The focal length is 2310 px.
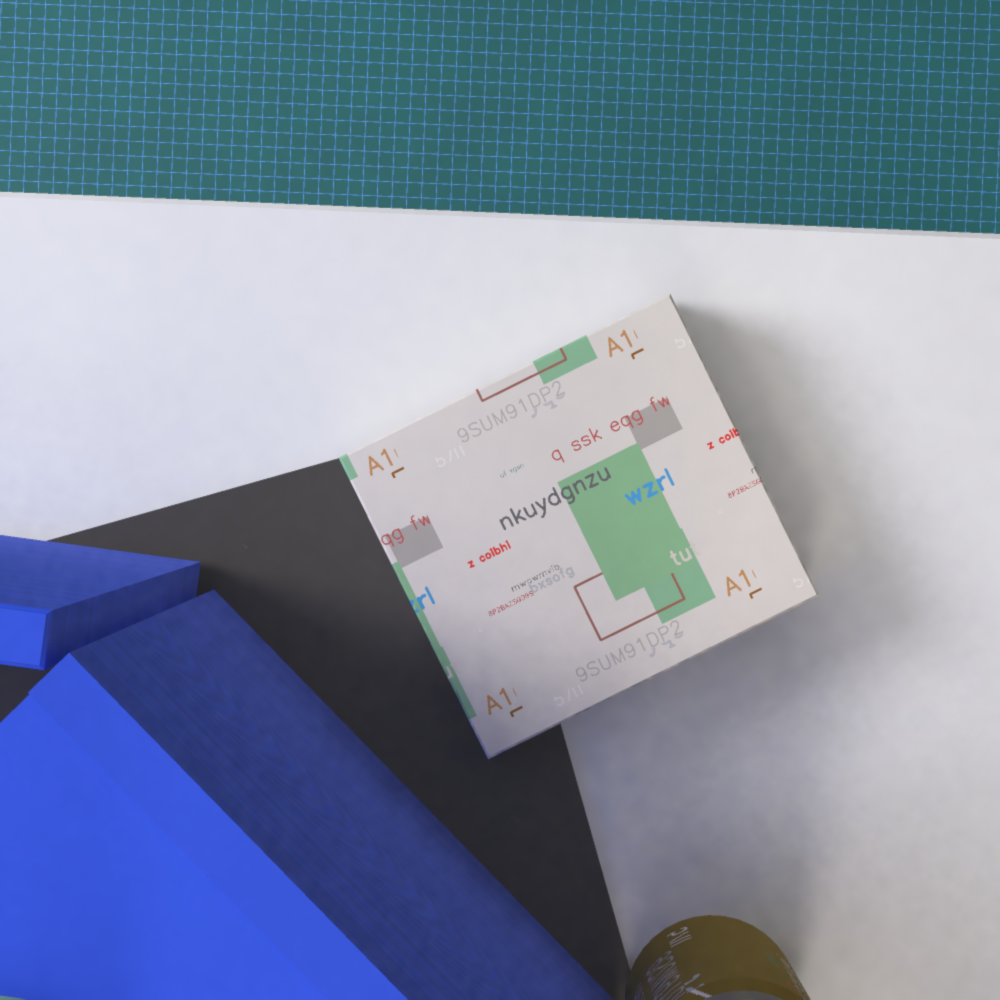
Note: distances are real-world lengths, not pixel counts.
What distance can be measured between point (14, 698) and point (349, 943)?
12.03 inches

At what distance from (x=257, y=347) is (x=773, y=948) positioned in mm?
272

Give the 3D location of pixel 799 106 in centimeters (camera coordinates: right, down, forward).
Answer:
(21.3, -28.0, 164.8)

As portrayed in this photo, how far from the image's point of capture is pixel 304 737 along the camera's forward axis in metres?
0.71

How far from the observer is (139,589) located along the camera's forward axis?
26.38 inches

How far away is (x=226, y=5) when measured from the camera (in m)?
1.65

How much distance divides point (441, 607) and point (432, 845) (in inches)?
3.18

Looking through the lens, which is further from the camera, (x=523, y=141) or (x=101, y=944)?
(x=523, y=141)

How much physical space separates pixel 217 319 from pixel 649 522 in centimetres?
16.8

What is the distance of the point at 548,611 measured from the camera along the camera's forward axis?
2.555 feet

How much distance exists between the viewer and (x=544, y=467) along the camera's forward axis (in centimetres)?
77.8

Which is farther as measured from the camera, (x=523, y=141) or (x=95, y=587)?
(x=523, y=141)

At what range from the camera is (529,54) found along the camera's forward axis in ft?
5.41

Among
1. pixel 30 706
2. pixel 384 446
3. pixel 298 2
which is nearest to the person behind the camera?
pixel 30 706

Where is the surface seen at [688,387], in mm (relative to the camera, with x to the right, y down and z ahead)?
(63, -38, 778)

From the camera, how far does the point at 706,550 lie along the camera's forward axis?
778mm

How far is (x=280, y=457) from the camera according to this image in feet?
2.66
